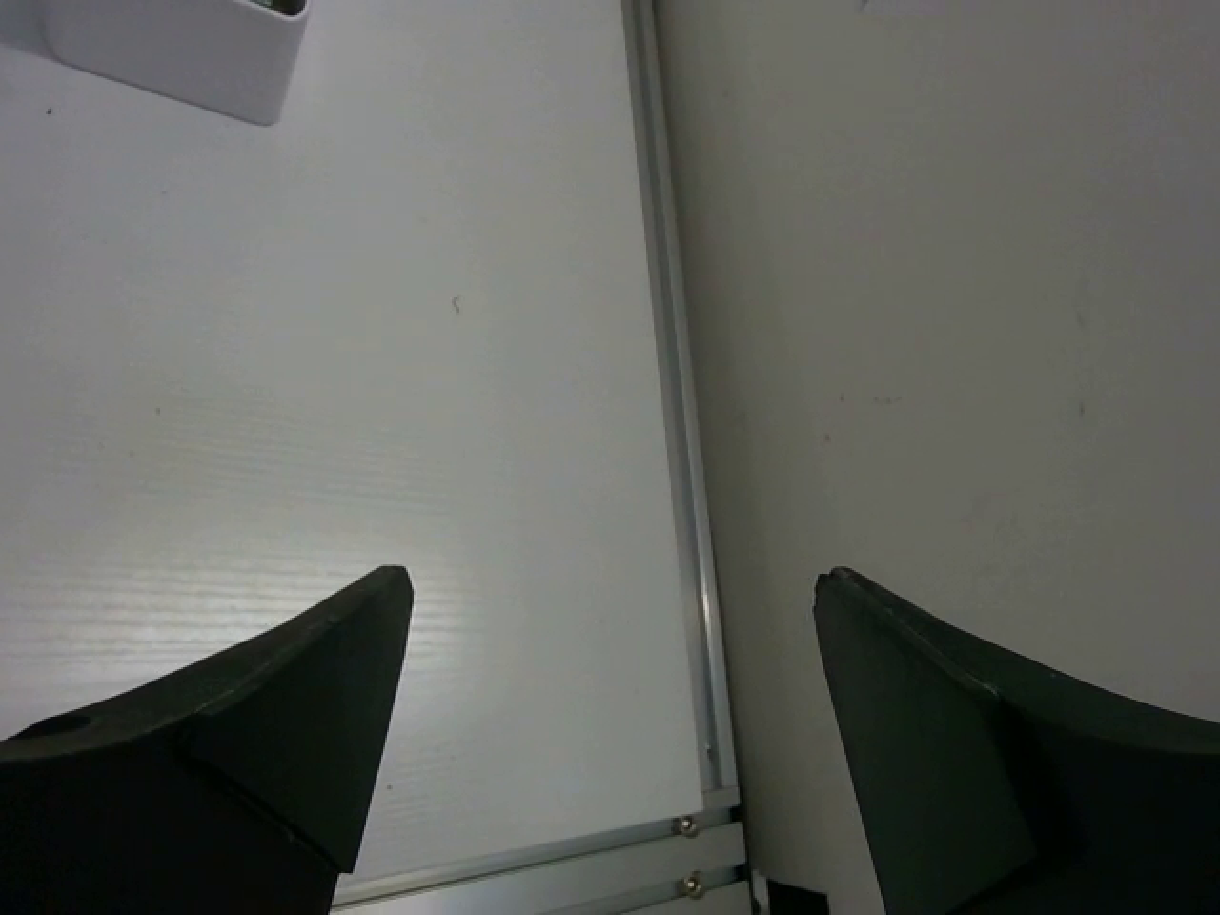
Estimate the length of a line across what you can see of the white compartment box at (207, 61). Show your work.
Actual size: about 9.4 cm
Edges: (63, 61), (294, 61)
Apparent size = 294 - 63 = 231 px
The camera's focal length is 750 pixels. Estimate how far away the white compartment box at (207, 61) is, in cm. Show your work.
Depth = focal length * actual size / apparent size = 750 * 9.4 / 231 = 30.5 cm
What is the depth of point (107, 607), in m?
0.275
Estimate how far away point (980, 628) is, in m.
0.333
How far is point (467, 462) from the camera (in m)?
0.368
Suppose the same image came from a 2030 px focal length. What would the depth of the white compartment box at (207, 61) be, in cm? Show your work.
Depth = focal length * actual size / apparent size = 2030 * 9.4 / 231 = 82.6 cm
